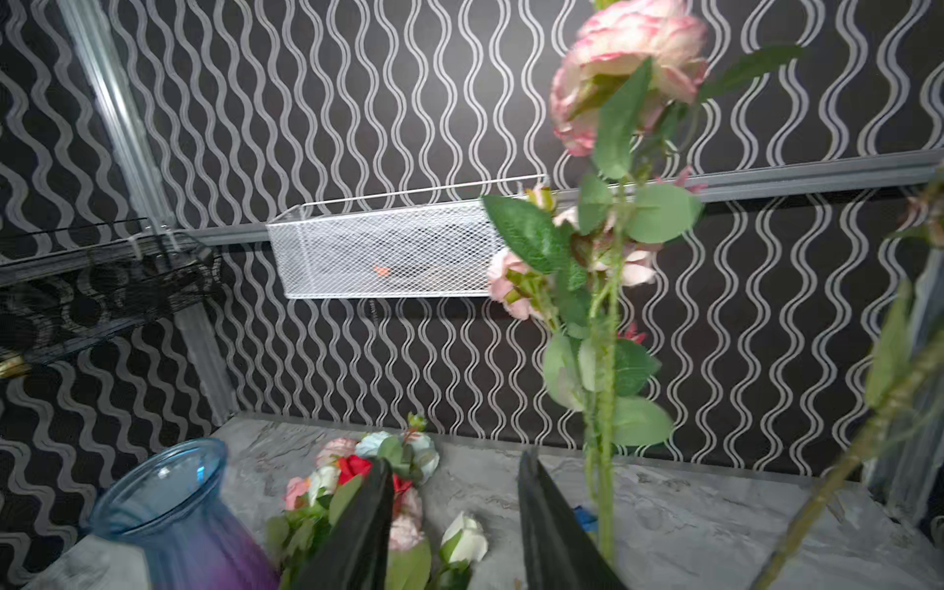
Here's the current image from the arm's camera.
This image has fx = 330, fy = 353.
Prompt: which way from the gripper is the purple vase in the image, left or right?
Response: left

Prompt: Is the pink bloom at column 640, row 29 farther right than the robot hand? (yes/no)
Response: yes

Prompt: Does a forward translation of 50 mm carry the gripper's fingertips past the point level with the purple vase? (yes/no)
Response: no

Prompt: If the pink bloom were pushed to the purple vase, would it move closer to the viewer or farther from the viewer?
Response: farther

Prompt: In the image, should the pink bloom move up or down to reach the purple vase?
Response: down

